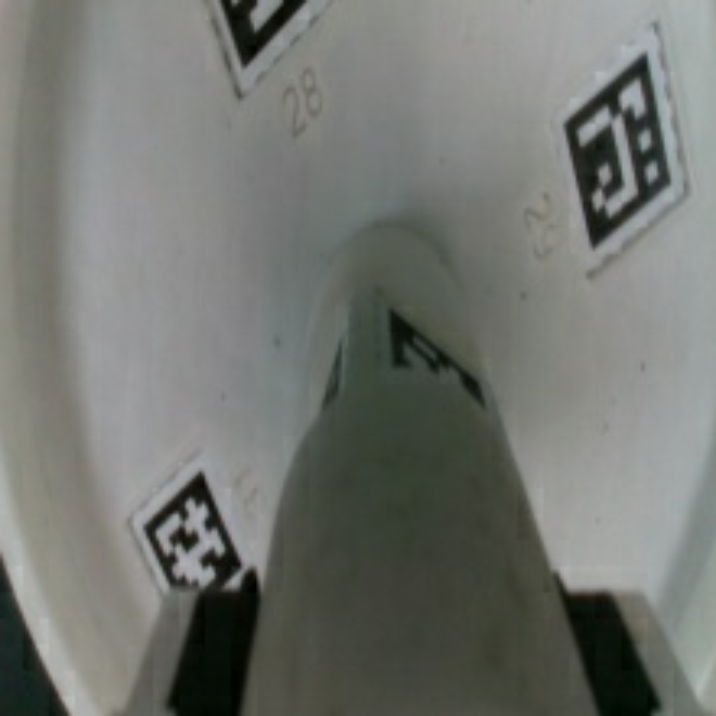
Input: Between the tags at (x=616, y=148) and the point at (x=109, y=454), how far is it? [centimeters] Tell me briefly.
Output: The distance from the point at (x=109, y=454) to the tags at (x=616, y=148) is 13.6 centimetres.
